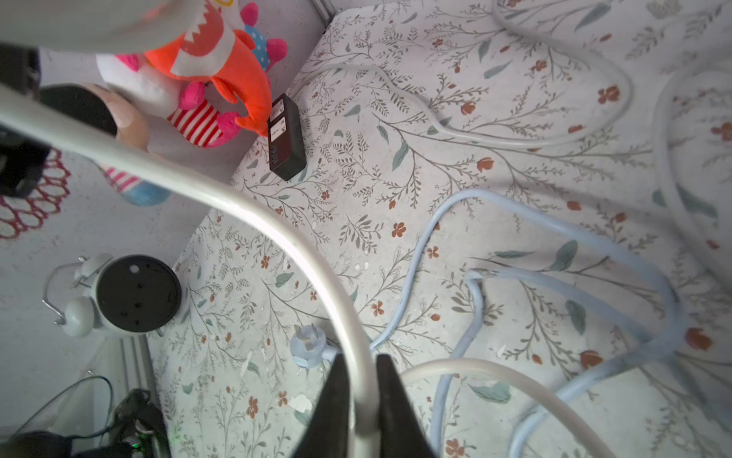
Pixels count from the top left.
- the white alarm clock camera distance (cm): 37
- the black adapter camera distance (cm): 41
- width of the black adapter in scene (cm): 6
